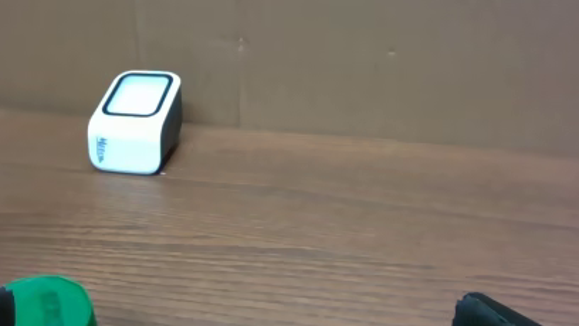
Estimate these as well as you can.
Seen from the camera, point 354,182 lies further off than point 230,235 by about 99 millimetres.
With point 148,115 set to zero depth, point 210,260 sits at -118 millimetres.
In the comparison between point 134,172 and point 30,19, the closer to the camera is point 134,172.
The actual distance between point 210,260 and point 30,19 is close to 490 millimetres.
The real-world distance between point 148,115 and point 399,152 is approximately 310 millimetres.
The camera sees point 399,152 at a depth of 593 millimetres.
